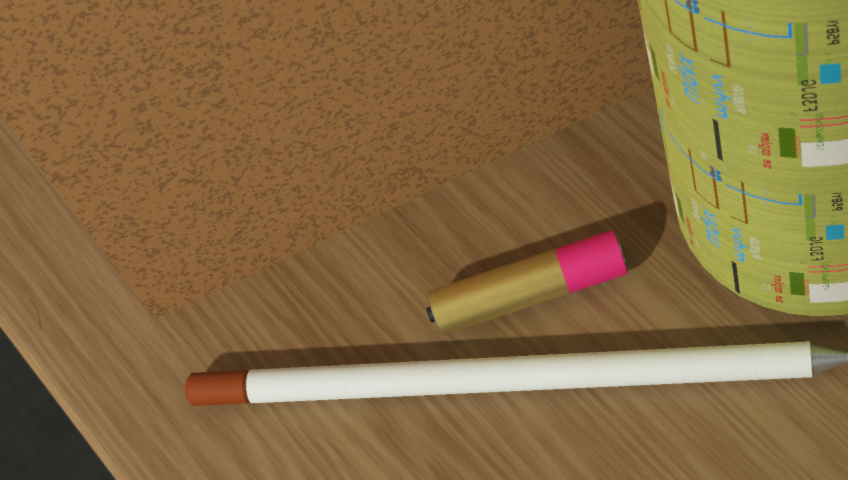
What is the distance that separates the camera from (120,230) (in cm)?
38.9

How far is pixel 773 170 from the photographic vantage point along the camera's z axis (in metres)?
0.331

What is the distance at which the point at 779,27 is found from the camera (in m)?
0.291

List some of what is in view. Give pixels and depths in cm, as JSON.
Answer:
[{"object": "battery", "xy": [526, 282], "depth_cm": 39.3}]

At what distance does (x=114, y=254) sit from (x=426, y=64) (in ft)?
0.266

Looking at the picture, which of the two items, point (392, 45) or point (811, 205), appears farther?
point (392, 45)

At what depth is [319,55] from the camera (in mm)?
368

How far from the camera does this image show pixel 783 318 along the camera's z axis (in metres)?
0.387

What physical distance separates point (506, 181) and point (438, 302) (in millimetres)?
40

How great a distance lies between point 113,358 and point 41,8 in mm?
115

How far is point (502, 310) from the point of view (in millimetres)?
396

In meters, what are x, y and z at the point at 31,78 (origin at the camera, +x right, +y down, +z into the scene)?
(-0.075, -0.031, 0.341)

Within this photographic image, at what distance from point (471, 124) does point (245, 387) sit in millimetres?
79

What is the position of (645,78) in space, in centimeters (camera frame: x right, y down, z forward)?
(5.2, -3.8, 41.9)

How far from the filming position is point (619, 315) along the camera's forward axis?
0.396 meters

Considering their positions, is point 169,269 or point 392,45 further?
point 169,269

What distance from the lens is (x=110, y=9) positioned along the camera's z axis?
0.334 meters

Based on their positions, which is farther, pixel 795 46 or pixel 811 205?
pixel 811 205
